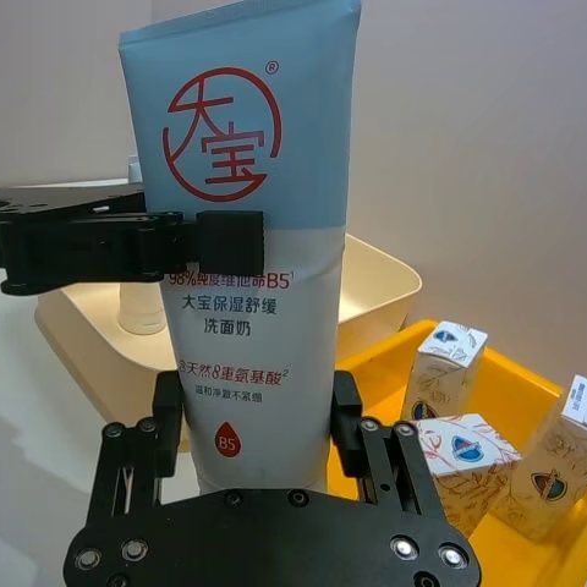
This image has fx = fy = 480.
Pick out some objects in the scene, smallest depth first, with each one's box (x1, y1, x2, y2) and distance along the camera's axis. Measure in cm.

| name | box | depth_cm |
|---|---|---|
| small patterned box | [413, 413, 521, 536] | 24.2 |
| small patterned box | [401, 322, 488, 421] | 32.7 |
| beige plastic bin | [35, 235, 422, 426] | 32.9 |
| white bottle | [117, 282, 166, 335] | 45.8 |

